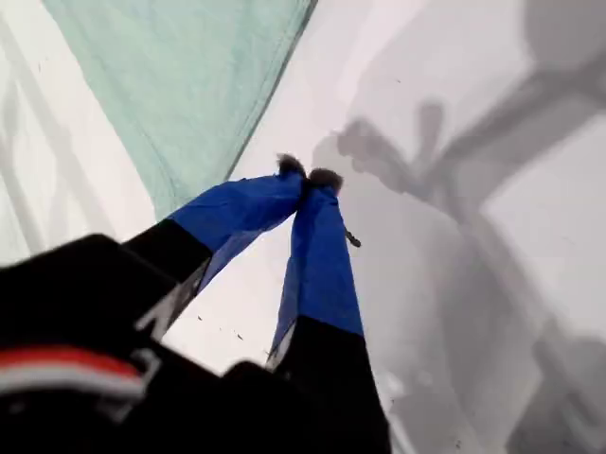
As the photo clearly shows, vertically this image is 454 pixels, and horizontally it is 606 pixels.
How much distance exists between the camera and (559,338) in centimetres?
13.7

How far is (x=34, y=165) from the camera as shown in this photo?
387mm

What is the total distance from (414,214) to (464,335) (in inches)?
1.73

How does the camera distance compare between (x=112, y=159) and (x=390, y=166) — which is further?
(x=112, y=159)

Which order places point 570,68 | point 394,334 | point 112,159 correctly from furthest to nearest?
point 112,159 → point 394,334 → point 570,68

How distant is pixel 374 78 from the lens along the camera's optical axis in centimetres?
15.3

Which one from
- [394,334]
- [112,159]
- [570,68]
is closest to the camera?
[570,68]

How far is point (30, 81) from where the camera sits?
35.1 cm

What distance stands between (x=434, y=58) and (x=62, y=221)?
1.090ft

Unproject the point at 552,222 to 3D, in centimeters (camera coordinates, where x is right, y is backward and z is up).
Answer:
(7.0, -13.0, 0.1)

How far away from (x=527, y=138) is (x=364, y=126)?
0.053 metres

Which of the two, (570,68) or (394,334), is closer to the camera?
(570,68)

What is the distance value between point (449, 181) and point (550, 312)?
4.8 cm

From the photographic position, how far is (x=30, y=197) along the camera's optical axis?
41.4cm

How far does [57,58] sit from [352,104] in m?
0.243

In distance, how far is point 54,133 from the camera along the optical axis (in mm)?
344

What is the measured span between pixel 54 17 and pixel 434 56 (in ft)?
0.856

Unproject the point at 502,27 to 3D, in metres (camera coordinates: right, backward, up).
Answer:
(0.054, -0.124, 0.053)

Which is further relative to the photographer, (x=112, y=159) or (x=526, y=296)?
(x=112, y=159)

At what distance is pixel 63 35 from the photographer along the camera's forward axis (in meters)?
0.293

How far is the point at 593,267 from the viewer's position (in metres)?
0.127

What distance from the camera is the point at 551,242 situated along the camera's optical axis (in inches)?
5.19

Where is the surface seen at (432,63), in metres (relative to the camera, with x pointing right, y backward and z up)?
(0.039, -0.139, 0.049)
